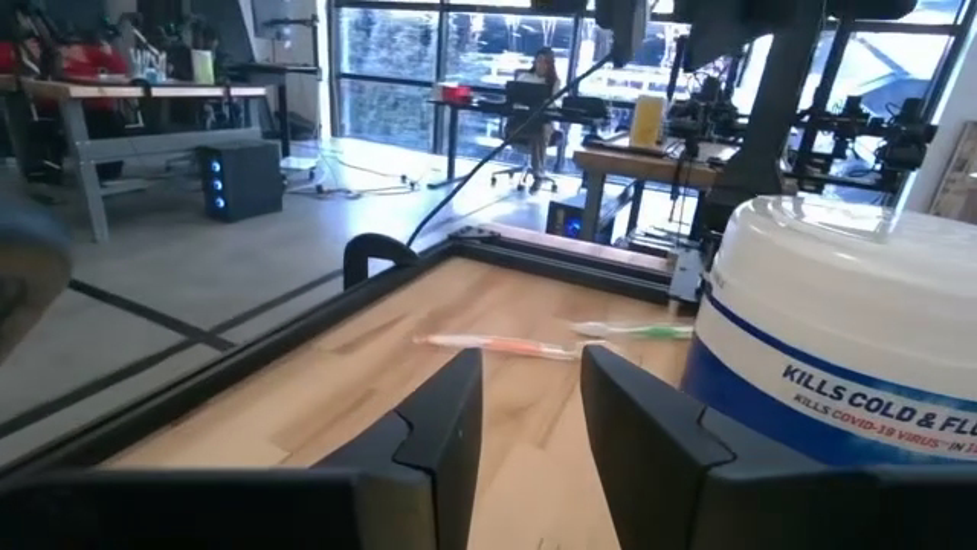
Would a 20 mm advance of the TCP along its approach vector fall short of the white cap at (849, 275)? yes
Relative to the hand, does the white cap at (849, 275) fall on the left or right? right
